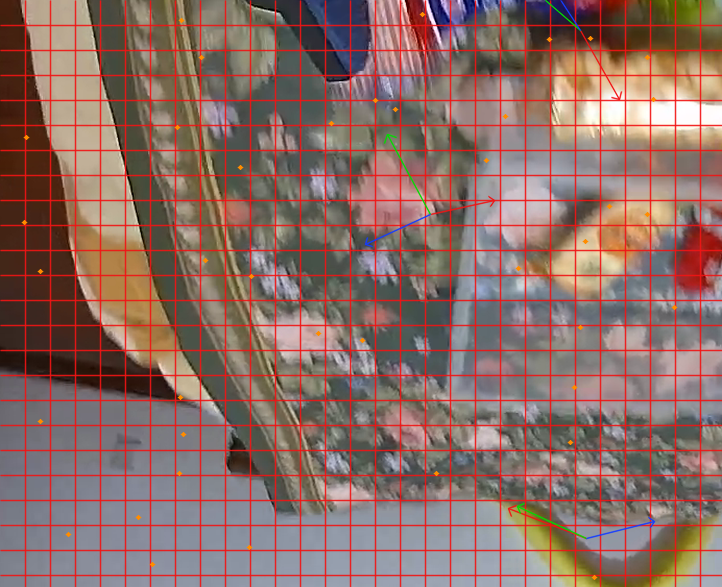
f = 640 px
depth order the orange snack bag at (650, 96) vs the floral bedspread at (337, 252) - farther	The floral bedspread.
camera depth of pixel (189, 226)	34.7 cm.
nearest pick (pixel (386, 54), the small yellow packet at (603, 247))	Pixel (386, 54).
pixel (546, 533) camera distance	135.8 cm.
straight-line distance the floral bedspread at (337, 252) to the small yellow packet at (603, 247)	14.1 cm.
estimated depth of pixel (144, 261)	38.1 cm.
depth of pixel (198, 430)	167.4 cm.
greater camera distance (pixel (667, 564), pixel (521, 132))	Pixel (667, 564).
